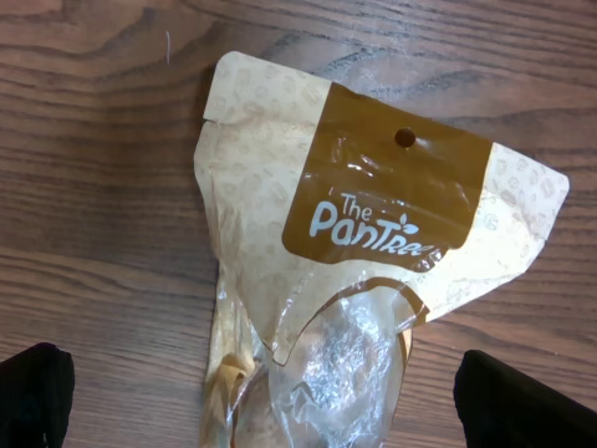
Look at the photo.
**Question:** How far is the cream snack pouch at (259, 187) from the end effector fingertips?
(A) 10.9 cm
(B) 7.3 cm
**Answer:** (B)

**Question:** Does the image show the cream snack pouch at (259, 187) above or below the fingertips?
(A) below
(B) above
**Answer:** (B)

